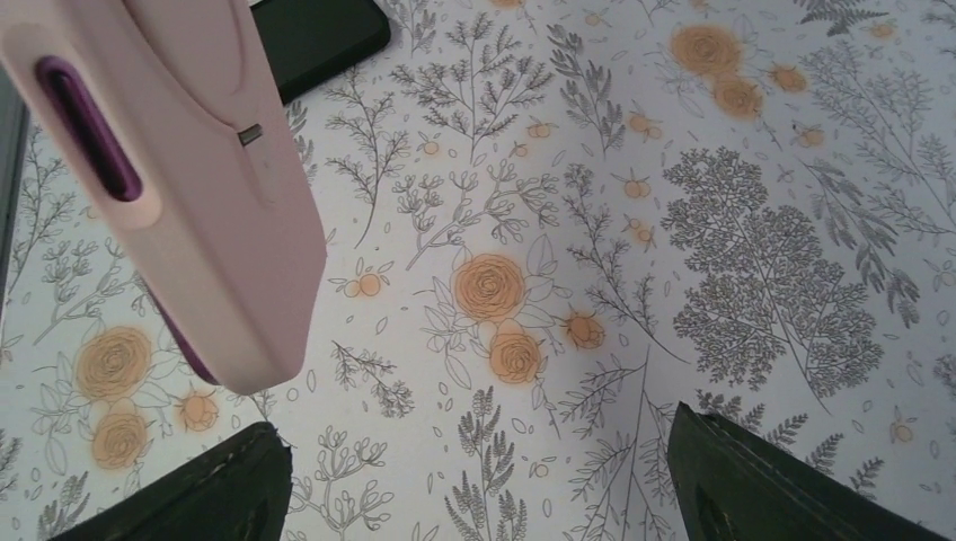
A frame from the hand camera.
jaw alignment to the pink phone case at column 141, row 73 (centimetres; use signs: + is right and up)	-5, +7
